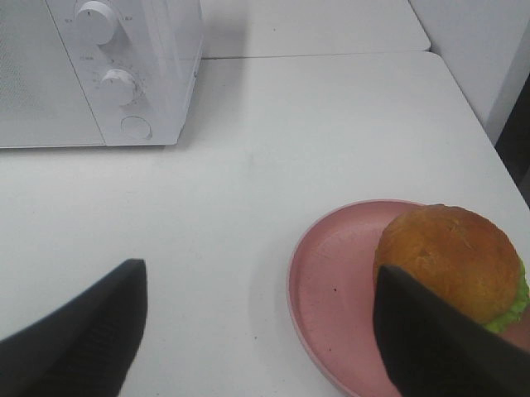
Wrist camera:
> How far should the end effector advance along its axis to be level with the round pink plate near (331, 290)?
About 22.6 centimeters.
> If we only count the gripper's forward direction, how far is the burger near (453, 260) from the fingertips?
About 15.0 centimeters.
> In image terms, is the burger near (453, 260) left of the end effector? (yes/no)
No.
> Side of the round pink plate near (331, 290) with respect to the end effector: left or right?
Right.
